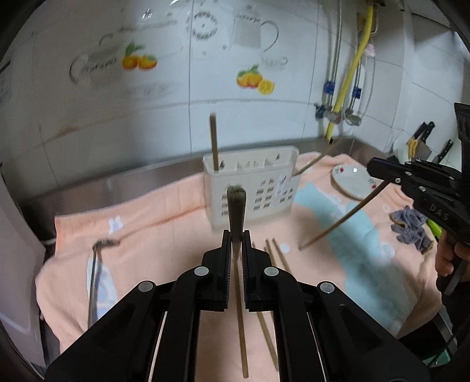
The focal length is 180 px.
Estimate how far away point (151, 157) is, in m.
0.34
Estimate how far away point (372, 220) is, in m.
0.39
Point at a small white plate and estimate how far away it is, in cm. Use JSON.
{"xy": [353, 179], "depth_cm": 53.0}
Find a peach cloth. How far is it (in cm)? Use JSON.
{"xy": [165, 232], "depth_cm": 33.6}
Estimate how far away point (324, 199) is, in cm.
46.3
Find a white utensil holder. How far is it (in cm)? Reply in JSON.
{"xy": [263, 171], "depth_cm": 29.1}
